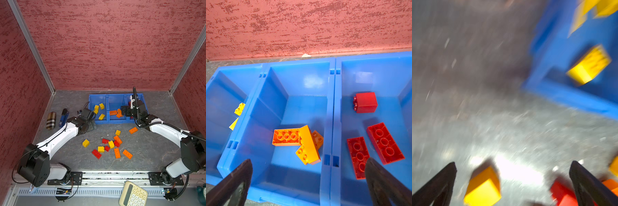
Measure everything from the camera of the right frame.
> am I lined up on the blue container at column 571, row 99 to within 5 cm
no
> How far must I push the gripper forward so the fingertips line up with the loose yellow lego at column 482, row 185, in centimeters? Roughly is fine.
approximately 3 cm
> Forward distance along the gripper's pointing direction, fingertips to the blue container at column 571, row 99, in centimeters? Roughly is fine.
approximately 7 cm
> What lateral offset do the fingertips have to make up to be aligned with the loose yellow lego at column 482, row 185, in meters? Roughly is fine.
left 0.04 m
